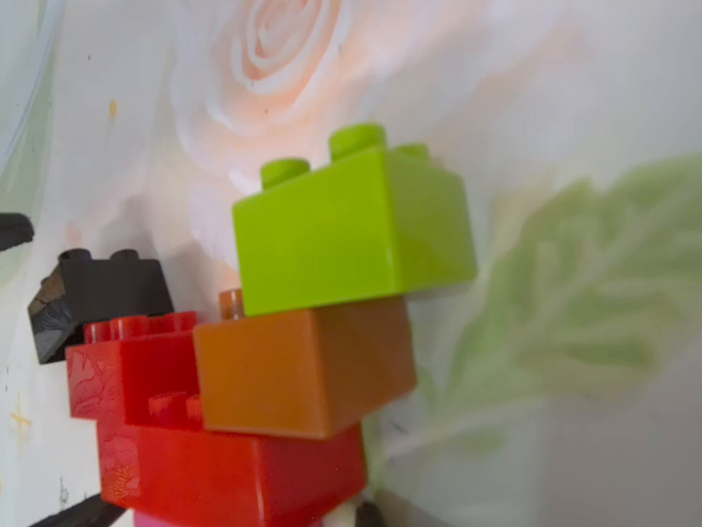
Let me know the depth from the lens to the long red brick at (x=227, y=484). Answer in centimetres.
About 8 centimetres from the camera.

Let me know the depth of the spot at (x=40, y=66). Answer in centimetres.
About 21 centimetres from the camera.

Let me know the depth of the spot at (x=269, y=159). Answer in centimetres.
About 12 centimetres from the camera.

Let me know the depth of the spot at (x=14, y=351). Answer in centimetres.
About 24 centimetres from the camera.

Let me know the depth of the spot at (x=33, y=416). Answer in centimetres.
About 22 centimetres from the camera.

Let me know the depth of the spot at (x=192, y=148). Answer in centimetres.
About 14 centimetres from the camera.

